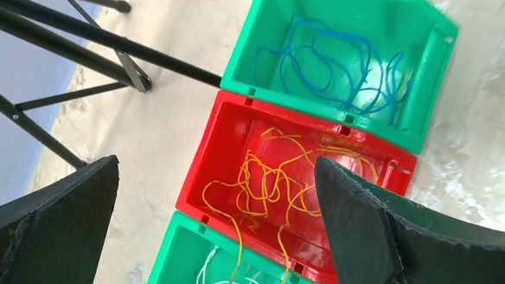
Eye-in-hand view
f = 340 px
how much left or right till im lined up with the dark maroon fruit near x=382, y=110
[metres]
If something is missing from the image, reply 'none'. none
